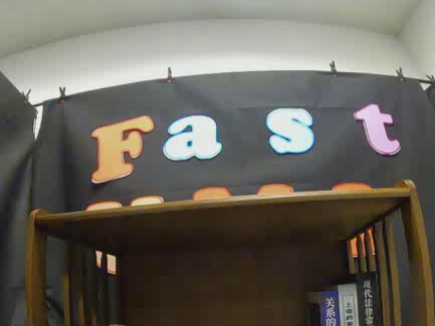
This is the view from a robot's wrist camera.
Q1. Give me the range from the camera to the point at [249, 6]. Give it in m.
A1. 2.199

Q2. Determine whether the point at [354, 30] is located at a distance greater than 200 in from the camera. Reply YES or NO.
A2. NO.

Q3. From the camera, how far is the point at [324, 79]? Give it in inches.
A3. 63.2

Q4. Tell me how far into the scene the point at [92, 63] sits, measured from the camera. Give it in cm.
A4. 195.0

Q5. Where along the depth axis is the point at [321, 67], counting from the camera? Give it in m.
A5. 1.862

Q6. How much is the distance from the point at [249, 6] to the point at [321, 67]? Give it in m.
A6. 0.858

